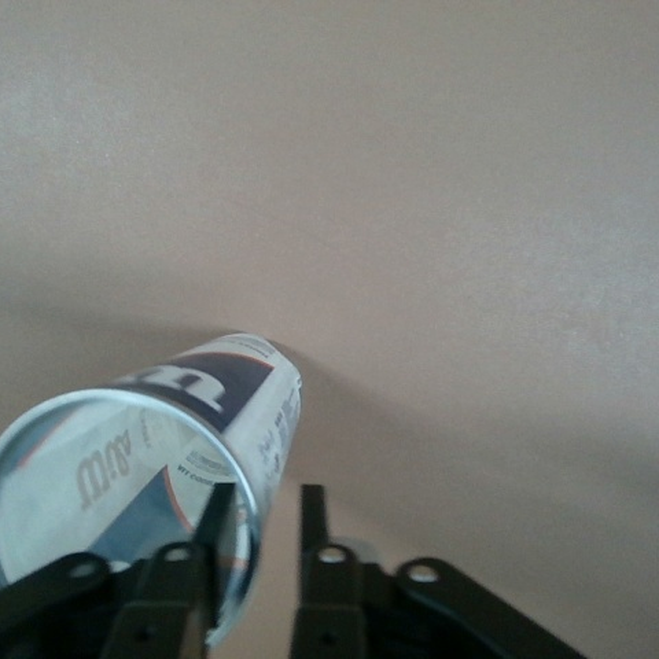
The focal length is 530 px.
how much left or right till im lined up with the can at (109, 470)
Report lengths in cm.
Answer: Left: 6.2 cm.
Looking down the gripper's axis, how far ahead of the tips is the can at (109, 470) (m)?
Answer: About 0.037 m.
